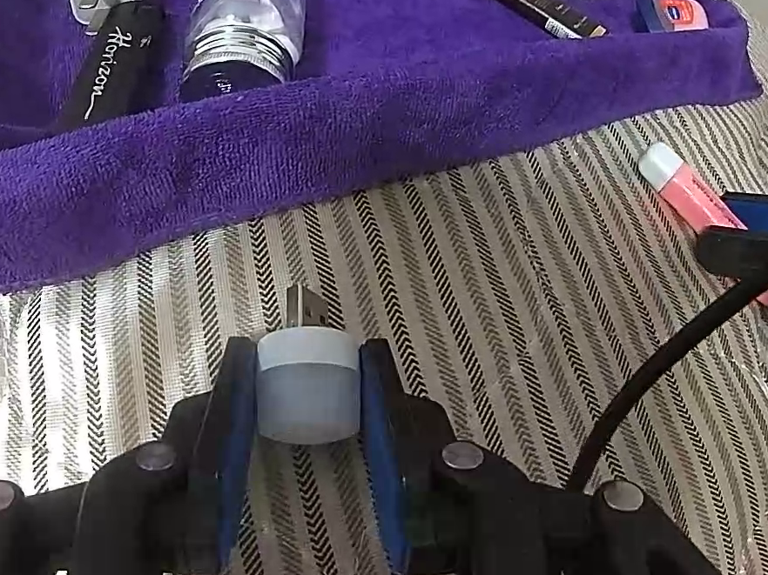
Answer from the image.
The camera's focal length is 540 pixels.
Question: If the camera's far clipping plane were pulled steadily inward, which of the black tube at (109, 63) or the small white USB lamp at (305, 393) would get clipped first?
Answer: The black tube

Question: If the black tube at (109, 63) were nudged slightly to the left in the image, would the gap between it and the small white USB lamp at (305, 393) in the photo shrink?
Answer: No

Question: Suppose the small white USB lamp at (305, 393) stays put and the black tube at (109, 63) is blown away from it. Would the black tube at (109, 63) drift to the right in the photo?
Answer: No

Question: Is the horizontal gap from the purple towel at (158, 188) to the left edge bigger than half the image width?
Answer: No

Question: For a narrow frame that holds only half the photo, right or left, which half should go in so the part of the purple towel at (158, 188) is excluded?
Answer: Right

